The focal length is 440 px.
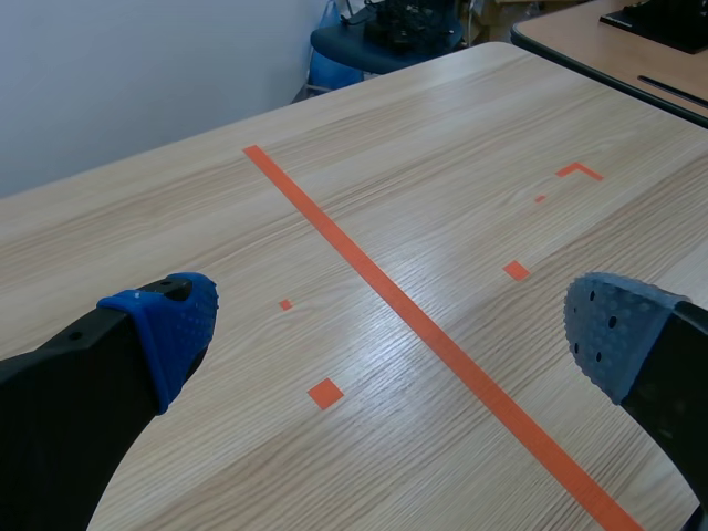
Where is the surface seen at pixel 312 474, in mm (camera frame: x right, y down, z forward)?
(-30, 133, 288)

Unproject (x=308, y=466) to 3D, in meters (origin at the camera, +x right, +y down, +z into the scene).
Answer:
(-0.033, 0.130, 0.291)

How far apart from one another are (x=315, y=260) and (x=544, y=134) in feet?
1.22

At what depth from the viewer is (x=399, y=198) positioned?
1.564 ft

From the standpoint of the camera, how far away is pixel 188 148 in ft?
1.72

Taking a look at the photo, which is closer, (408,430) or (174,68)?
(408,430)

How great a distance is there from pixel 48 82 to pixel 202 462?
3.683ft

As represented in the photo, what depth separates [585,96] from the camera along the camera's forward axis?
64.5cm

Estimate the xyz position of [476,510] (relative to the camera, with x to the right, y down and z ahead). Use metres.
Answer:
(0.076, 0.152, 0.277)

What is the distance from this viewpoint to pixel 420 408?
32.0cm

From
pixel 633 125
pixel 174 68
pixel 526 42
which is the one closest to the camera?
pixel 633 125

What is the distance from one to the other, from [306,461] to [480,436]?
123 mm

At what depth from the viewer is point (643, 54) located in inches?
29.87

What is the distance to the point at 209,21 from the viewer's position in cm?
128.1

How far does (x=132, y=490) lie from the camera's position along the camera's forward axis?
27.7 centimetres

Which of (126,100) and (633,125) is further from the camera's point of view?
(126,100)

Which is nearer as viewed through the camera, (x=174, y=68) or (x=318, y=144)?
(x=318, y=144)

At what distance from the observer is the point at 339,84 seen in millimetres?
1756

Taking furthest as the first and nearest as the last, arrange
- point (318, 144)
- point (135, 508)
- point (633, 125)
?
point (633, 125), point (318, 144), point (135, 508)

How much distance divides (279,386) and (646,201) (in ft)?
1.48

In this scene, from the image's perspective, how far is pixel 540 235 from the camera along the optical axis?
0.45m

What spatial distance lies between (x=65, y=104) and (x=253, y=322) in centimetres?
105.7

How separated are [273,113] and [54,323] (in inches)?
14.62
